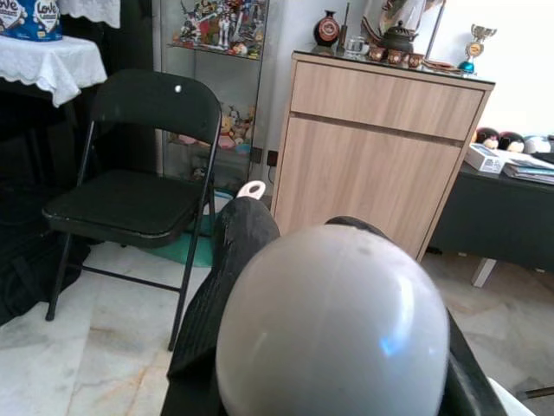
Operator: Hey, which is nearer the camera, the surface at x=436, y=187 or the surface at x=373, y=263?
Robot: the surface at x=373, y=263
Operator: What is the Euclidean distance between the pale ball at x=332, y=334 and the wooden cabinet at x=382, y=165?
Robot: 118.4 cm
Operator: Let me know the depth of the pale ball at x=332, y=334.
Robot: 5.7 cm
Operator: The wooden cabinet at x=382, y=165 closer than 200 cm to the lens? Yes or no?
Robot: yes
Operator: The surface at x=57, y=266 or the surface at x=93, y=379, farther from camera?
Robot: the surface at x=57, y=266
Operator: How far do you reckon the surface at x=287, y=104 is from the surface at x=307, y=179?
Robot: 26.5 cm
Operator: Depth reading at the surface at x=287, y=104?
Robot: 113.1 cm
